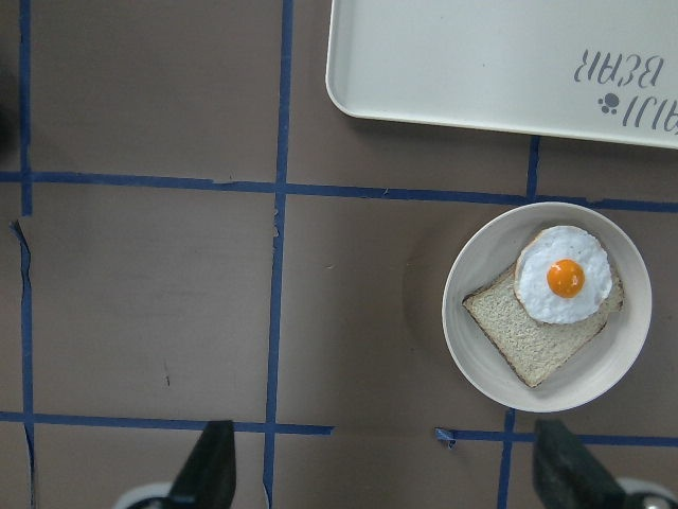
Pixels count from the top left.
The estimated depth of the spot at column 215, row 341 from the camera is 49 cm.
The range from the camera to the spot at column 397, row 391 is 49 cm.
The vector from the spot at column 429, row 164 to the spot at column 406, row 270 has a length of 11 cm.
